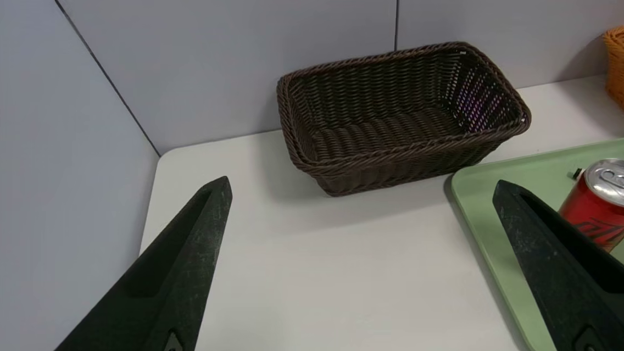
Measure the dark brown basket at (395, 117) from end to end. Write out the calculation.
Real span ≈ 29.8 cm
Opposite edges: (285, 139), (518, 94)
Apparent span = √((518 − 285)² + (139 − 94)²) = 237 px
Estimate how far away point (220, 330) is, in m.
0.395
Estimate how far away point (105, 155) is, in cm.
44.6
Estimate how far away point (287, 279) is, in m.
0.427
